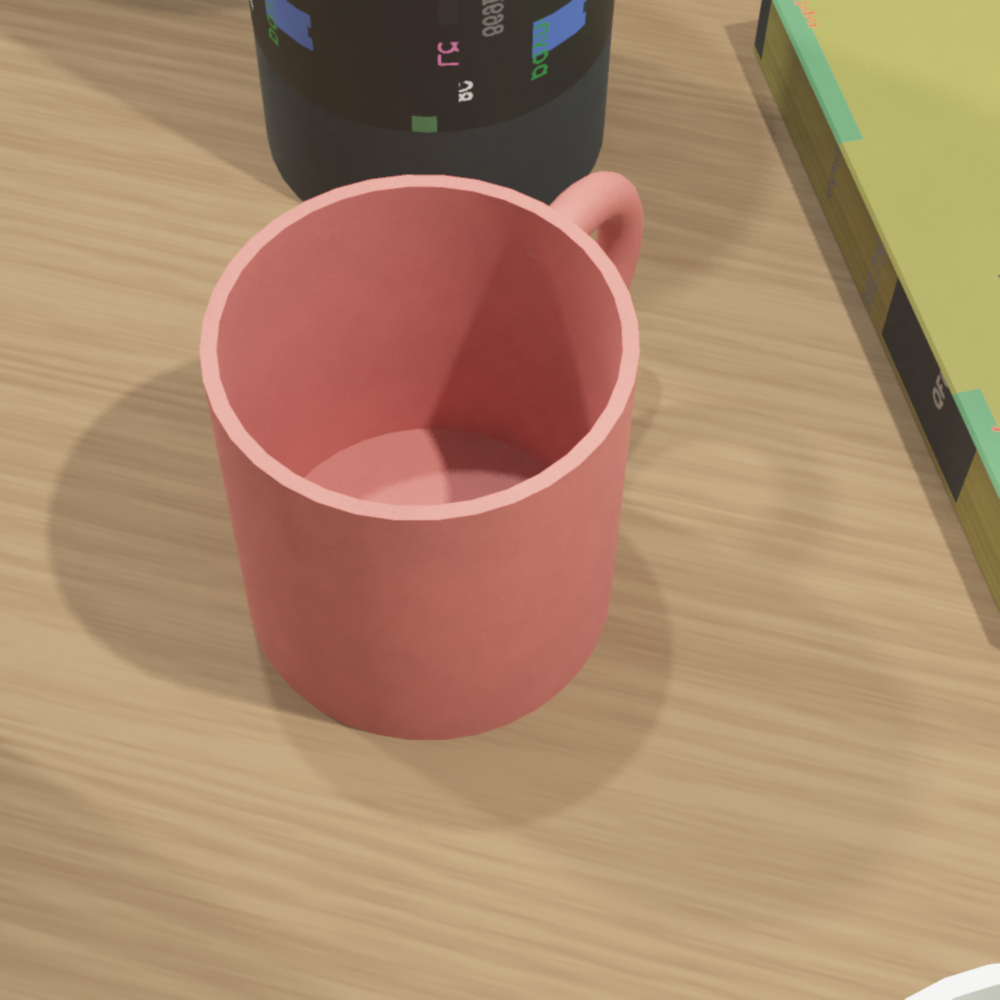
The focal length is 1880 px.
What's the straight distance from the surface at column 101, row 535 over to the mug located at column 428, row 405 in meters? No need to be exact. Format: JSON
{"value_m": 0.08}
What's the depth to the mug located at column 428, row 405 in meters? No need to be exact. Format: JSON
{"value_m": 0.42}
camera to the surface at column 436, row 283 distance pls
Give it in meters. No need to be exact. Format: JSON
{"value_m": 0.39}
How far do you reckon the surface at column 591, row 393 is from the surface at column 225, row 479 in meters? No need to be exact. Format: JSON
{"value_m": 0.08}
Less than 0.22 meters from the camera: is that where the surface at column 591, row 393 is? Format: JSON
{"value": false}
Estimate the camera's range to the surface at column 494, row 173. Give it in meters. No need to be exact. Format: JSON
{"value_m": 0.45}
